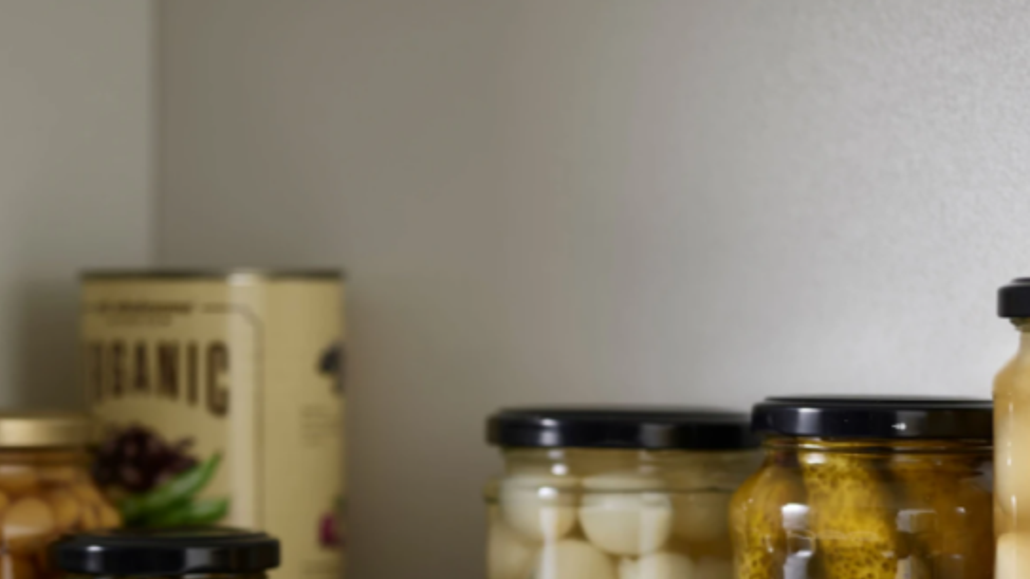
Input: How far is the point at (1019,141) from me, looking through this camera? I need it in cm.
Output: 100.0 centimeters
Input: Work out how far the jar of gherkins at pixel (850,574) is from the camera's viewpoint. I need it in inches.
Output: 36.6 inches
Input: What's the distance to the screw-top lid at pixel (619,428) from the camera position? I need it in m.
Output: 0.980 meters
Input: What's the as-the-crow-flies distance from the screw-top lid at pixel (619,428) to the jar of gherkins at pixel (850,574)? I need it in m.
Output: 0.084 meters
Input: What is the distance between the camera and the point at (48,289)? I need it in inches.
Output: 44.8 inches
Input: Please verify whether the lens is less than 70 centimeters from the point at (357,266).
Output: no
